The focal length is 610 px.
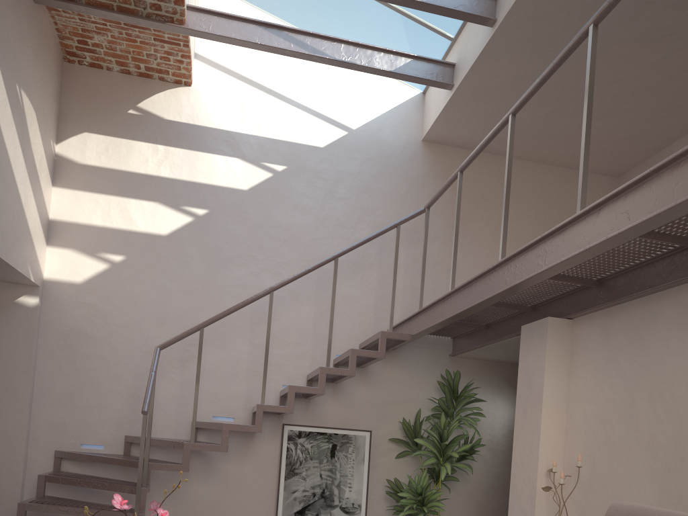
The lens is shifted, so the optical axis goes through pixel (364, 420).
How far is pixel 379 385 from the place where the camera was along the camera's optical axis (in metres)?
6.29

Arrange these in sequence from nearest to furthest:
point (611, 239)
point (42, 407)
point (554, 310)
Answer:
point (611, 239) → point (554, 310) → point (42, 407)

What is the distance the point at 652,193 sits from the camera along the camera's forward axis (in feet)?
7.83

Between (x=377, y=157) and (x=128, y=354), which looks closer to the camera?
(x=128, y=354)

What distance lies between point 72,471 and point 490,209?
5.00 meters

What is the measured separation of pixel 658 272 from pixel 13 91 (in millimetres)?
4699

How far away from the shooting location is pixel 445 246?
6.46 meters

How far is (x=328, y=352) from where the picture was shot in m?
5.26

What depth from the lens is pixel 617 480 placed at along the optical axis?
359 cm

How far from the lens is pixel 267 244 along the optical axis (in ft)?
19.9

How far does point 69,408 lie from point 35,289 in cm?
111

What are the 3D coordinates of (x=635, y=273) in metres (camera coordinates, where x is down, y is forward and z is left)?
(-0.86, 3.55, -1.58)

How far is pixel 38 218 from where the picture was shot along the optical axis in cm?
533

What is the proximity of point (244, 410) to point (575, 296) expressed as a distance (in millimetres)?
3283

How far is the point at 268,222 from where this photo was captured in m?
6.06

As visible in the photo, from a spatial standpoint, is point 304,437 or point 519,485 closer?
point 519,485

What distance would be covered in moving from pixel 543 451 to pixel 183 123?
462 cm

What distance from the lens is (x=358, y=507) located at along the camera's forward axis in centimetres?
606

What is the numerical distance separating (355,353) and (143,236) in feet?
7.85

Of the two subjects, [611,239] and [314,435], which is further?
[314,435]

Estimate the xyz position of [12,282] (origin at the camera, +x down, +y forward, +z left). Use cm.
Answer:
(-123, 543, 314)

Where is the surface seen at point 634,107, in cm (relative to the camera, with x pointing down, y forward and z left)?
(-283, 549, -243)

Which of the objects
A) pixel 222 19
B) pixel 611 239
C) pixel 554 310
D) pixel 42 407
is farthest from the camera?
pixel 42 407
